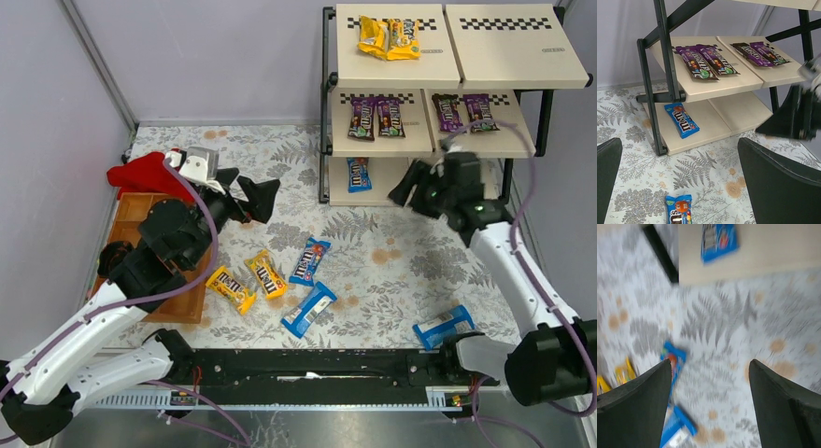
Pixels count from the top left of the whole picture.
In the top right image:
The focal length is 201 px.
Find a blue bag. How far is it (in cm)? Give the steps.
Location: (679, 211)
Edges: (667, 209), (690, 209)
Apparent size = 690 − 667 = 23 px
Real size ≈ 5.3 cm
Depth = focal length × real size / apparent size = 201 × 5.3 / 23 = 46.3 cm
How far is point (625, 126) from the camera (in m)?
0.60
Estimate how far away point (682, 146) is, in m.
0.57
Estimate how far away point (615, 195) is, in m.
0.46
